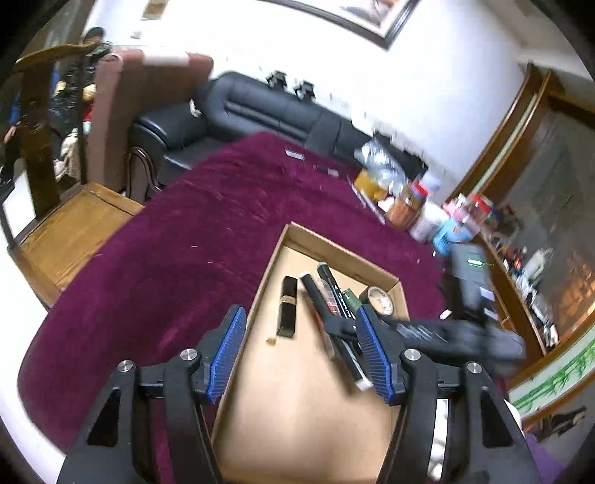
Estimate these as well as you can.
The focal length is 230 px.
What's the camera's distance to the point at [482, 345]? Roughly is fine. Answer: 10 cm
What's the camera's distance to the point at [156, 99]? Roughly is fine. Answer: 86 cm
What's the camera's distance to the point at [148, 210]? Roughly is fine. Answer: 24 cm
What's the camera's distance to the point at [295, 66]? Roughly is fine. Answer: 122 cm
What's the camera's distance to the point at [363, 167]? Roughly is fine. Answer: 140 cm
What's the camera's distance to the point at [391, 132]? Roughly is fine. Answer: 148 cm
